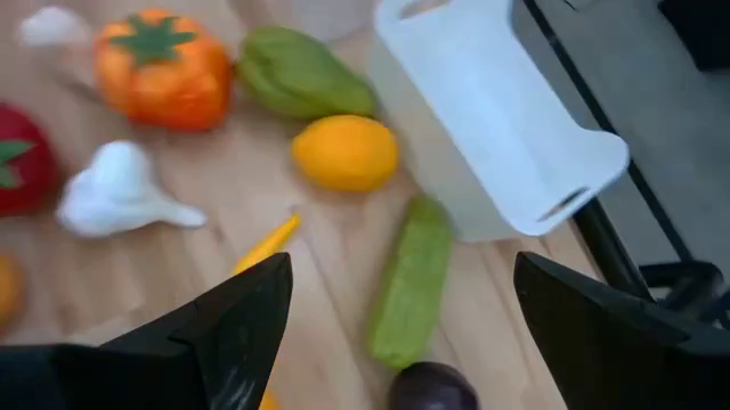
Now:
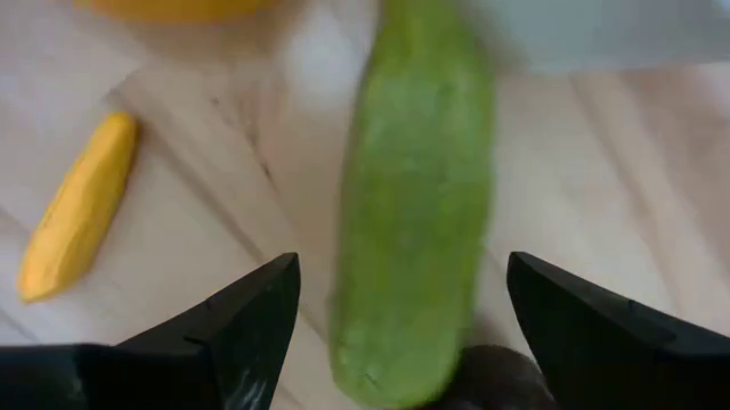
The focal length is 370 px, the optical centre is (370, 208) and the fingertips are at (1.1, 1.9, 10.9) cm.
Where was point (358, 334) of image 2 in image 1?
[383, 328]
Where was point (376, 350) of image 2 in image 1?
[390, 336]
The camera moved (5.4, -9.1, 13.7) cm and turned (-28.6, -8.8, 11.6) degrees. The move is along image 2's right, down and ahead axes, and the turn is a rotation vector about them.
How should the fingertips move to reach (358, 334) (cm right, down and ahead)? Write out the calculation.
Match in image 1: (383, 328)
Lens distortion: small
With the camera's turn undone = (383, 328) rotated by (28.6, 8.8, -11.6) degrees = (445, 129)
Shift in y = 129 - 334 = -205 px
Pixels from centre = 129 - 208 = -79 px
Depth = (focal length · move down - pixels from centre · move ahead) / shift = (370 · (-9.1) - (-79) · 13.7) / (-205) = (-3367 - (-1082.3)) / (-205) = -2284.7 / (-205) = 11.1 cm
Right of the camera = (x - centre x) · depth / focal length = (358 - 370) · 11.1 / 370 = -0.4 cm
Down from the camera = (y - centre y) · depth / focal length = (334 - 208) · 11.1 / 370 = 3.8 cm
Offset = (right, down, depth) - fingertips = (-0.4, 3.8, 11.1) - (1.1, 1.9, 10.9) = (-1.5, 1.9, 0.2) cm
Between the fingers? no
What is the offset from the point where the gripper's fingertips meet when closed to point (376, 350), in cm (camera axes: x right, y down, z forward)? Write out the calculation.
Match in image 1: (390, 336)
Lens distortion: small
With the camera's turn undone = (390, 336) rotated by (28.6, 8.8, -11.6) degrees = (453, 135)
Shift in y = 135 - 350 = -215 px
Pixels from centre = 135 - 208 = -73 px
Depth = (focal length · move down - pixels from centre · move ahead) / shift = (370 · (-9.1) - (-73) · 13.7) / (-215) = (-3367 - (-1000.1)) / (-215) = -2366.9 / (-215) = 11.0 cm
Right of the camera = (x - centre x) · depth / focal length = (376 - 370) · 11.0 / 370 = 0.2 cm
Down from the camera = (y - centre y) · depth / focal length = (350 - 208) · 11.0 / 370 = 4.2 cm
Offset = (right, down, depth) - fingertips = (0.2, 4.2, 11.0) - (1.1, 1.9, 10.9) = (-0.9, 2.3, 0.1) cm
Between the fingers? no
